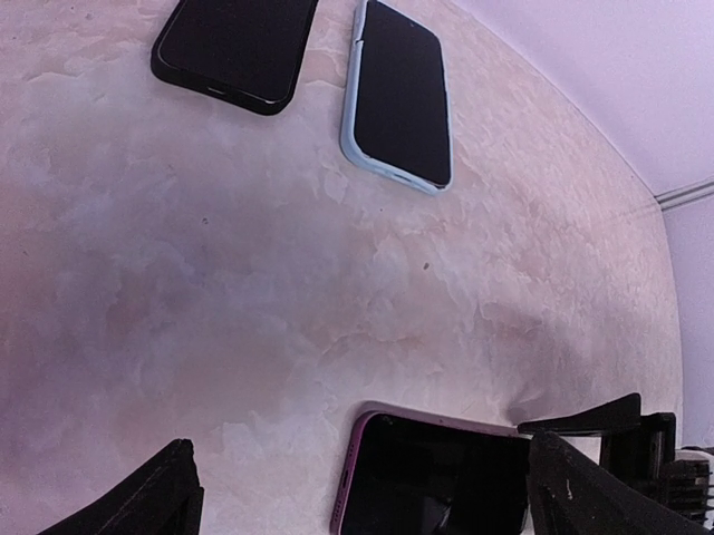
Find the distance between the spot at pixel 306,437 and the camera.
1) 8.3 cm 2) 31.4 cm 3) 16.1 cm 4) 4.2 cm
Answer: 3)
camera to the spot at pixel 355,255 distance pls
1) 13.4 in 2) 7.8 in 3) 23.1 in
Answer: 2)
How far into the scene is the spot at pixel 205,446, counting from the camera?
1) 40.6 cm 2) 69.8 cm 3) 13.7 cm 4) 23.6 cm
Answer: 3)
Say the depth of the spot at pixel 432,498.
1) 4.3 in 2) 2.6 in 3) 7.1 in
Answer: 3)
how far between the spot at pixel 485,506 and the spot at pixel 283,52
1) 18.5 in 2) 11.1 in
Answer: 2)
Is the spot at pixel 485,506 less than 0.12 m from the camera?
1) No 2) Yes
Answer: 1)
